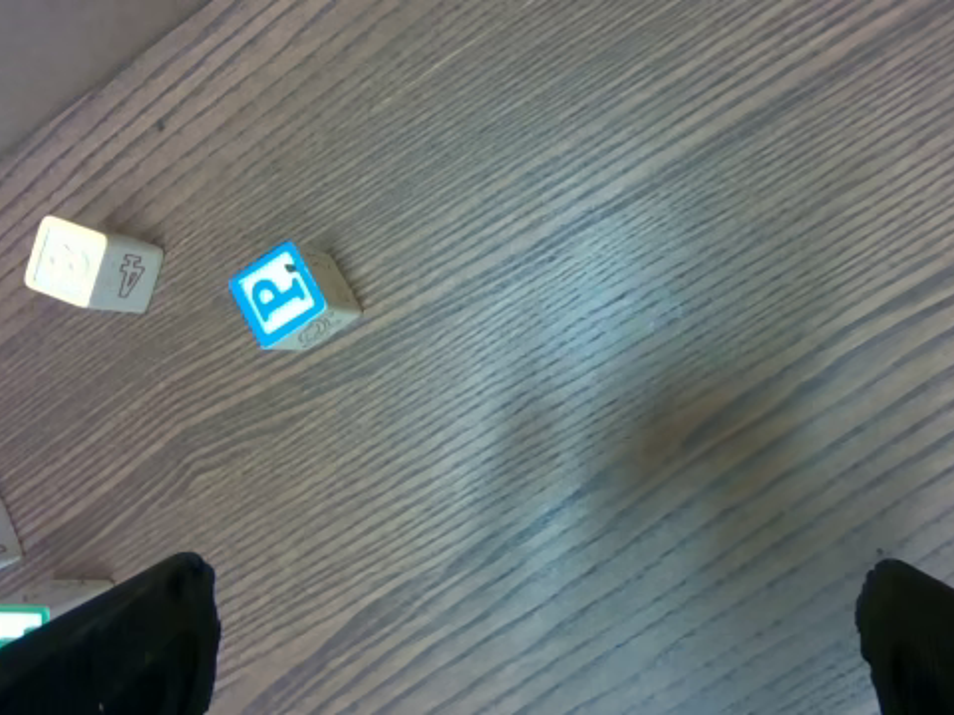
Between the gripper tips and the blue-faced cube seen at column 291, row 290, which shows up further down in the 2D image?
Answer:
The gripper tips.
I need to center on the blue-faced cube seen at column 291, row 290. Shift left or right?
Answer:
Left.
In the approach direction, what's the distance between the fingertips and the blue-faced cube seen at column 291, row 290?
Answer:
About 14.9cm.
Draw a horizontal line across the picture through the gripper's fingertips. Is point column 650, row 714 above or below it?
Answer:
Below.
